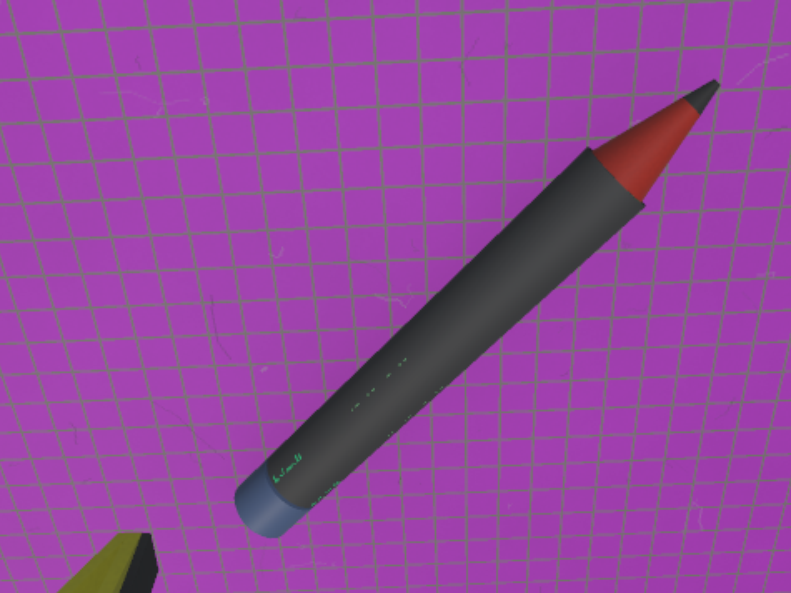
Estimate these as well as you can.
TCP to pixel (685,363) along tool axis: 8.6 cm
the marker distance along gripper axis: 7.0 cm
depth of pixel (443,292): 16.6 cm
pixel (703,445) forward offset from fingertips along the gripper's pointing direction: 8.6 cm
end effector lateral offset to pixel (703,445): right by 6.4 cm
